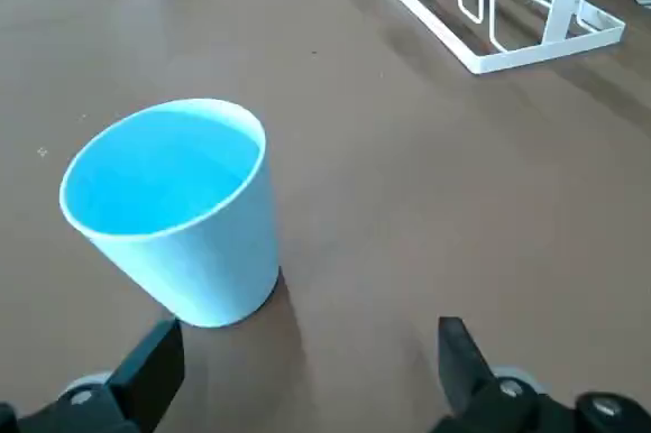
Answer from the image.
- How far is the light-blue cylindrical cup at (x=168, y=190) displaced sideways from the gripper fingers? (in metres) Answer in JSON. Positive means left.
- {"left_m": 0.072}
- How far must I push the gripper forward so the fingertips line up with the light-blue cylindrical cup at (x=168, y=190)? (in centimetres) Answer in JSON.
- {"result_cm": 5.4}
